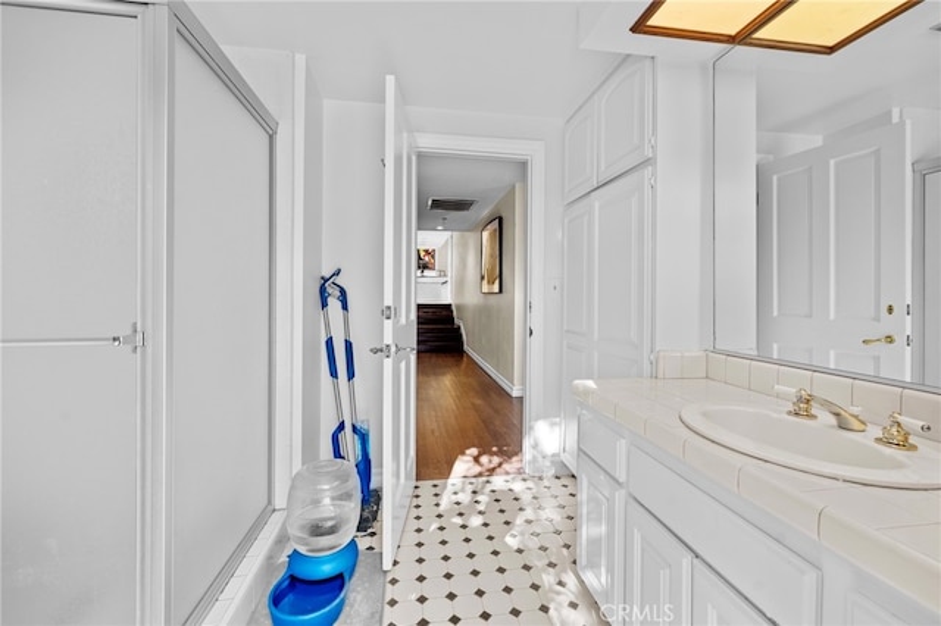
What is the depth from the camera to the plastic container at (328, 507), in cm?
162.5
